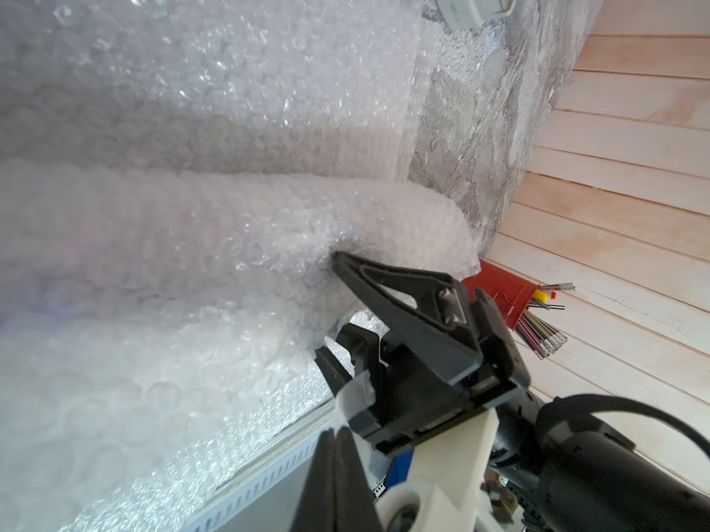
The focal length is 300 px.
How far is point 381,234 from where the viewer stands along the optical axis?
172mm

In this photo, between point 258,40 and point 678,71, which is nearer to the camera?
point 258,40

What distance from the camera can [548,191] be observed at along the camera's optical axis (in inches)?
26.15

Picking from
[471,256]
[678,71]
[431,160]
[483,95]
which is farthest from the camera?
[678,71]

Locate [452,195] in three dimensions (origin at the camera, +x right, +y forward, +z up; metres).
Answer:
(0.121, 0.386, 0.083)

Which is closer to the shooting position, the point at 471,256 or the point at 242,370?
the point at 242,370

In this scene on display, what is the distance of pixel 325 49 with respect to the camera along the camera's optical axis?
165 millimetres

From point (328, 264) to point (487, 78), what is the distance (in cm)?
29.4

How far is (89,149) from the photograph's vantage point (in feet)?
0.350

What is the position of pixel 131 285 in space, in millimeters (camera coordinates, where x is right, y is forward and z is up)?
(-74, 93, -6)

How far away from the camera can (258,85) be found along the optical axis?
0.146m

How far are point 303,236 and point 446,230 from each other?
115mm

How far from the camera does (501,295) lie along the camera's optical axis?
550mm

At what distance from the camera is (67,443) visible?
0.310ft

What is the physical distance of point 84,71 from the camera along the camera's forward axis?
9.8 centimetres

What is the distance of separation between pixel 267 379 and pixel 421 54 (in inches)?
9.24

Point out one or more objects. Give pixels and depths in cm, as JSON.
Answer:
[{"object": "bubble wrap", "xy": [148, 240], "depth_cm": 9.3}]

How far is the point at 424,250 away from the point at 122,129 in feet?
0.547
